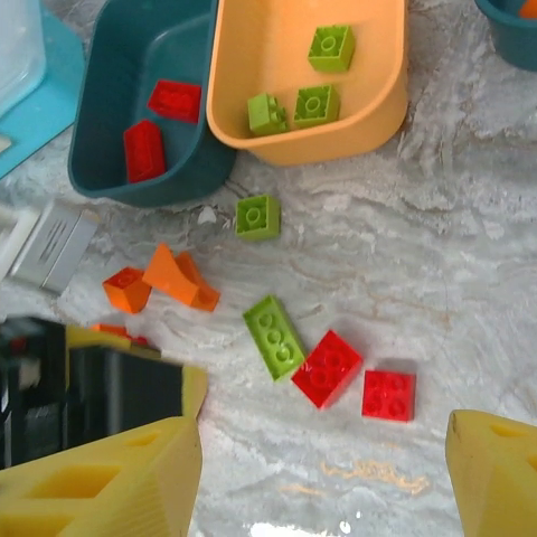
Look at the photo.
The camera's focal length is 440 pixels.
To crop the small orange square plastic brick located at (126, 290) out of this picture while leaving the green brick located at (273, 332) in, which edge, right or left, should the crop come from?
left
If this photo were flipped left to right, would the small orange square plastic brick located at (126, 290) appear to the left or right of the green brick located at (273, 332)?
right
